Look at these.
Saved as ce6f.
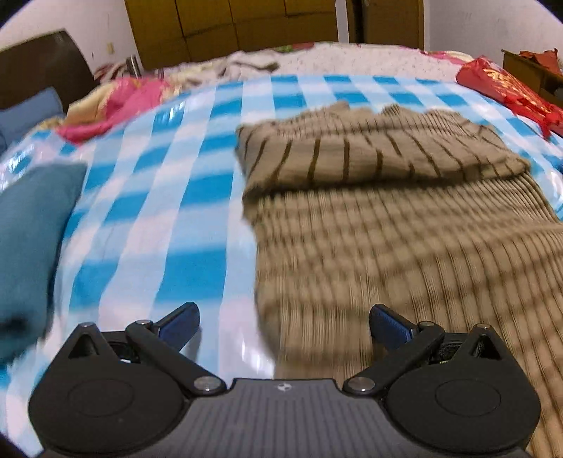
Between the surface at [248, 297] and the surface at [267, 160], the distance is 13 centimeters.
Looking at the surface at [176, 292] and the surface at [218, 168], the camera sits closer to the surface at [176, 292].
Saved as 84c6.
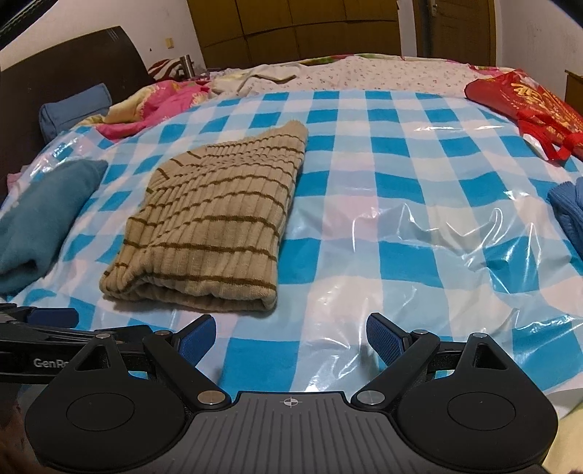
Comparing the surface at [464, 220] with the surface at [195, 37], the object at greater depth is the surface at [195, 37].
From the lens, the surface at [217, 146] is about 36 centimeters away.
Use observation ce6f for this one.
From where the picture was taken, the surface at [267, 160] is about 24 centimeters away.
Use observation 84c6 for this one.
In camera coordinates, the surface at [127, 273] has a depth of 21 centimeters.
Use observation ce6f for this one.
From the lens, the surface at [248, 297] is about 18 centimeters away.
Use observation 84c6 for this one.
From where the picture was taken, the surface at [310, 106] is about 49 centimeters away.
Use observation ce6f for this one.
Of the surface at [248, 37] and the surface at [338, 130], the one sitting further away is the surface at [248, 37].
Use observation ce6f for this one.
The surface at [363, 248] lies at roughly 17 centimeters from the camera.
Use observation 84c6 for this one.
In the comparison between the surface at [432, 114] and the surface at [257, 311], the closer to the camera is the surface at [257, 311].
